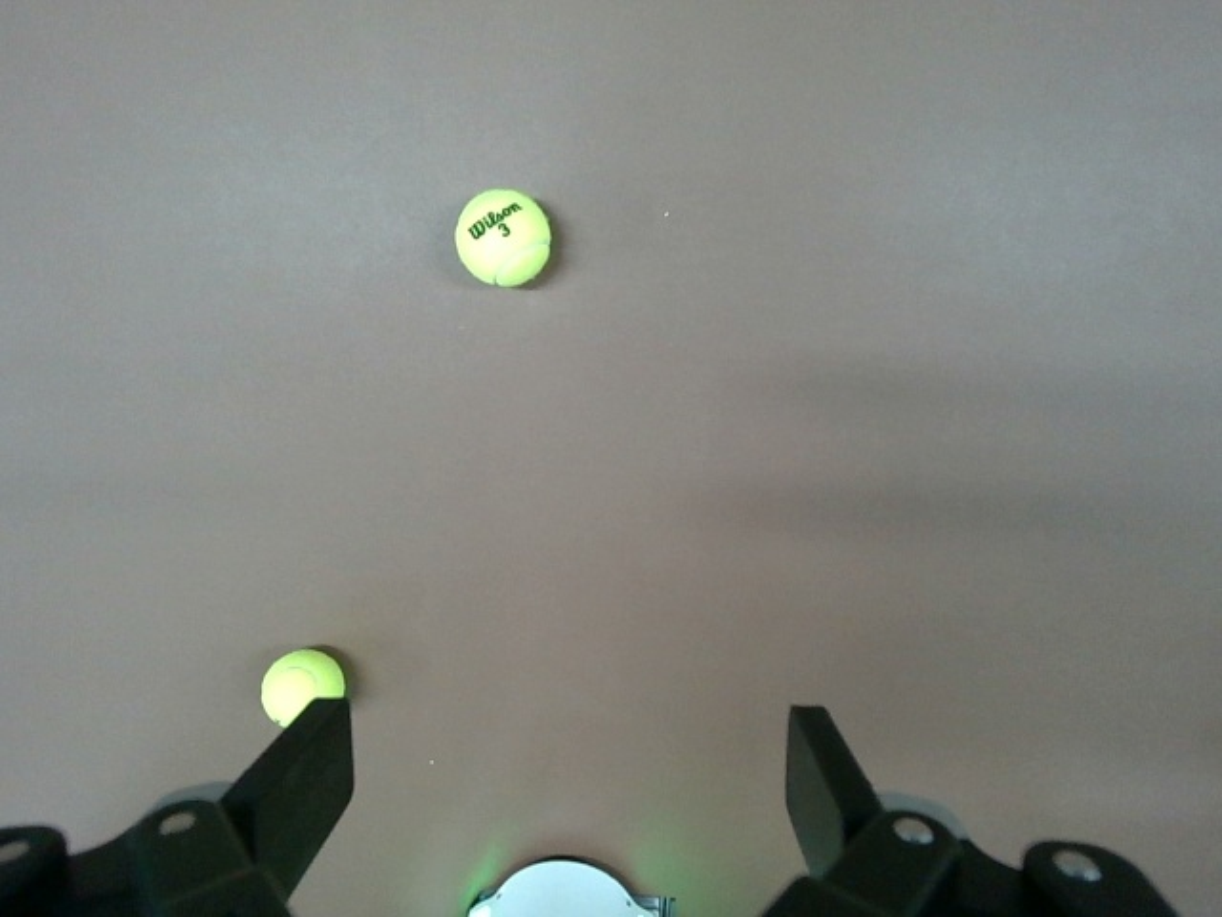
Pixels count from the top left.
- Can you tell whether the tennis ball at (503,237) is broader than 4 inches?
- No.
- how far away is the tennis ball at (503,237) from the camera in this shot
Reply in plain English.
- 20.3 inches.
